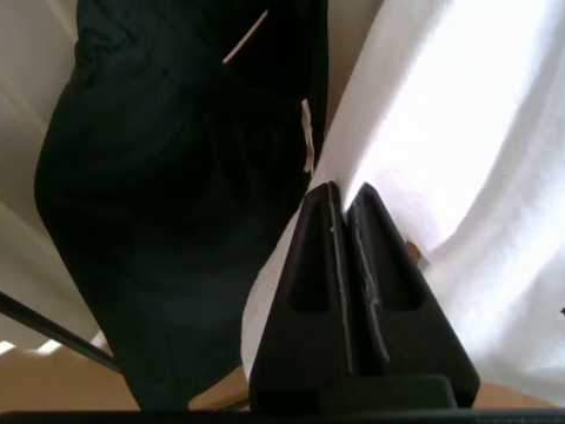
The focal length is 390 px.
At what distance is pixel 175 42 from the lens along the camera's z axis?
0.27 meters

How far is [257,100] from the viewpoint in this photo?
12.35 inches

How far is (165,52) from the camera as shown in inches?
10.48

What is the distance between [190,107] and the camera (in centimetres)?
28.8

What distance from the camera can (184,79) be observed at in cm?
27.8

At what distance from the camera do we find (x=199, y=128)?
29.9cm

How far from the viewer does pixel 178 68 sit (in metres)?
0.27

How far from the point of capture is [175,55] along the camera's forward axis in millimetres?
270

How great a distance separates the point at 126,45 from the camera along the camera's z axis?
0.839 feet
